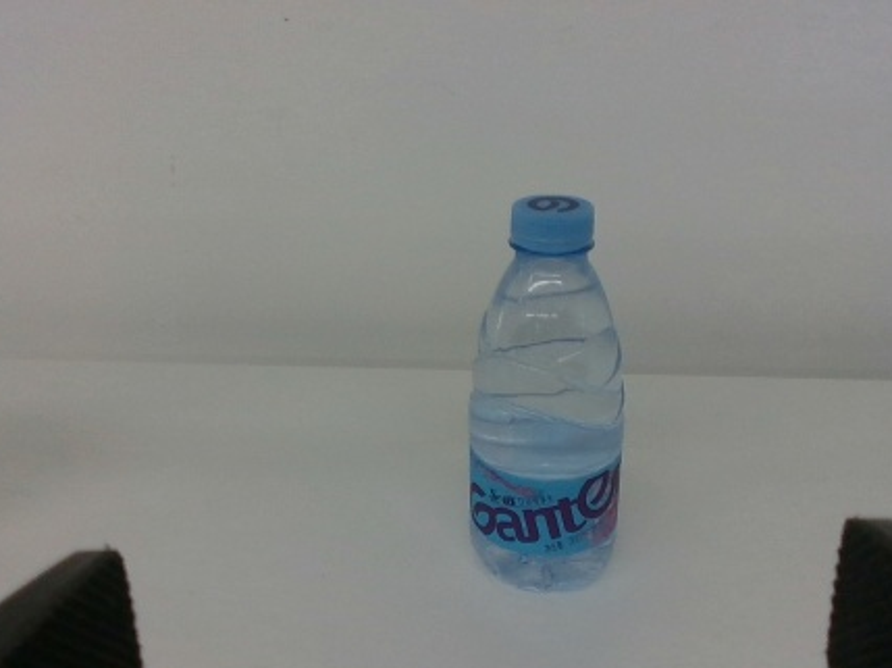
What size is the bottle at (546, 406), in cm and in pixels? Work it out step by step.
Actual size: about 16.0 cm
Endpoints: (546, 196), (546, 589)
Size in the image = 589 - 196 = 393 px
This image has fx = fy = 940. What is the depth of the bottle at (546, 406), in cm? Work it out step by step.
Depth = focal length * actual size / size in the image = 940 * 16.0 / 393 = 38.3 cm
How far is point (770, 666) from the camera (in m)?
0.362
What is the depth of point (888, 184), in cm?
58.3
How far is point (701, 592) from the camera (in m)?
0.402
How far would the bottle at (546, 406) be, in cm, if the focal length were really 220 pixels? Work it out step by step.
Depth = focal length * actual size / size in the image = 220 * 16.0 / 393 = 9.0 cm
